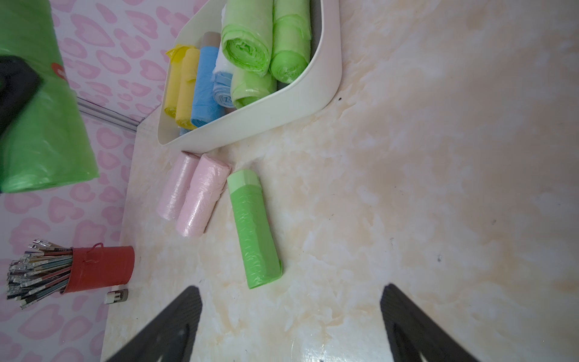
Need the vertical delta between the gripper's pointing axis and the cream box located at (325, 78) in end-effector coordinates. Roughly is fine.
Roughly 83 mm up.
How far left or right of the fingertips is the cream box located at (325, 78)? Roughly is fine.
I'd say 42 mm right.
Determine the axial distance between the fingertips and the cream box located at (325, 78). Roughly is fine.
193 mm forward.
